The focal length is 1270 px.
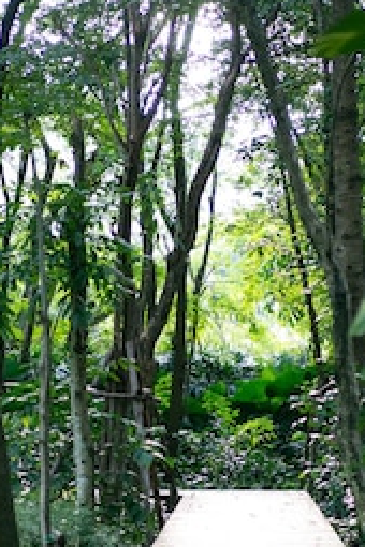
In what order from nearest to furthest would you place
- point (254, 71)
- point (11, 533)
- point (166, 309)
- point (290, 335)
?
point (11, 533) < point (166, 309) < point (254, 71) < point (290, 335)

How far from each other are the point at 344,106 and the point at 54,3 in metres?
3.07

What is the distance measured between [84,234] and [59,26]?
234cm

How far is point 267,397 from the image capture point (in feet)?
53.7

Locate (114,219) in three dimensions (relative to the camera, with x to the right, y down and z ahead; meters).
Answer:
(-0.47, -0.37, 9.04)

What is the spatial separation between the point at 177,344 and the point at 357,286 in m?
3.93

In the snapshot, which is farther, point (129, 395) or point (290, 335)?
point (290, 335)

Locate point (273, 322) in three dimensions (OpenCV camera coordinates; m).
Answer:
(1.88, 1.02, 26.15)

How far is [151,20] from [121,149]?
992 millimetres

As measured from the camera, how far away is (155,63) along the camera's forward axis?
11.5 metres

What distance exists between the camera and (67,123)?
8.93 meters

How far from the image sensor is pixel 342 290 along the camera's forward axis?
7.52 m

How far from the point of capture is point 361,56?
400 inches

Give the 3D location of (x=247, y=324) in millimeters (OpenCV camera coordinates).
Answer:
(1253, 986, 24281)

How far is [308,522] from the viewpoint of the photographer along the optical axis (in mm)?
7931

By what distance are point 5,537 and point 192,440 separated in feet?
25.4

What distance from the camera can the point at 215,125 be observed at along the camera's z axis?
11338mm

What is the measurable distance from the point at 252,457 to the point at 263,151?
3.50m

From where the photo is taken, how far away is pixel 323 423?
1045cm

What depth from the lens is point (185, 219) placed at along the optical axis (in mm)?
11787

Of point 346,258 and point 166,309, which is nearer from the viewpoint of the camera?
point 346,258

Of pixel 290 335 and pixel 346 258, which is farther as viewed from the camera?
pixel 290 335

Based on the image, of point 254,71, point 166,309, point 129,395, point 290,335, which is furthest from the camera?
point 290,335
